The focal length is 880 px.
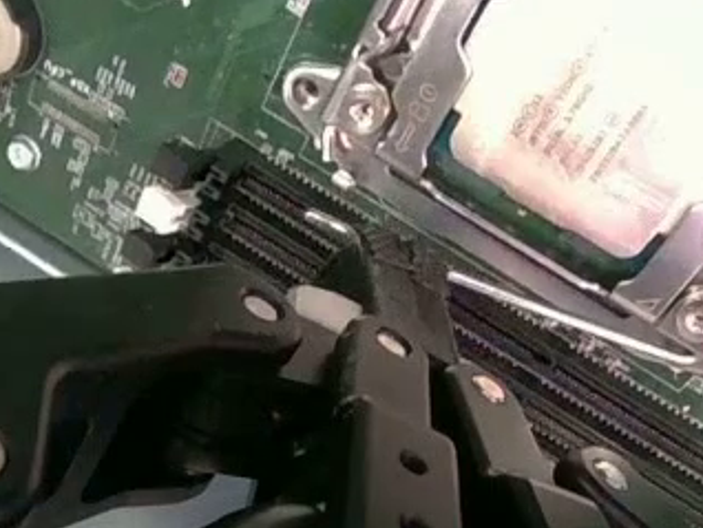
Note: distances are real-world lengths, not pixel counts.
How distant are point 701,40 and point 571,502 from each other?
7.6 centimetres

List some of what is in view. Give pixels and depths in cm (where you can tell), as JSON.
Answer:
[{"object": "cpu cover", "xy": [429, 16], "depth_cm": 14.9}, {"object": "thin wire locking lever", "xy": [595, 328]}]

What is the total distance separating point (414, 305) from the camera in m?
0.140

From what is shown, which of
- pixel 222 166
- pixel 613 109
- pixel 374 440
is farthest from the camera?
pixel 222 166

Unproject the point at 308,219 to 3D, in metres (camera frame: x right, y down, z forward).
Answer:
(-0.009, -0.008, 0.173)

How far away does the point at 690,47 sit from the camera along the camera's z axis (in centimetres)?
13.7

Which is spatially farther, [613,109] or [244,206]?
[244,206]

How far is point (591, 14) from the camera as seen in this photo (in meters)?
0.139

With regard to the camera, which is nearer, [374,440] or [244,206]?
[374,440]

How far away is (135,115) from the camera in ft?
0.596

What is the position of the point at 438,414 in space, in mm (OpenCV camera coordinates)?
(12, 21, 121)

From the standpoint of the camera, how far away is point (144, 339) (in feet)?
0.306

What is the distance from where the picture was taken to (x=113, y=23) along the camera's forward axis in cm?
17.5

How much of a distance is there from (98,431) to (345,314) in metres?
0.048

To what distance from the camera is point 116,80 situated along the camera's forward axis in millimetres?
180

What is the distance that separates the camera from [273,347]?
0.350 feet

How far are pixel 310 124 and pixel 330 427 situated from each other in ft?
0.271

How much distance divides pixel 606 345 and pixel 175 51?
0.100 metres
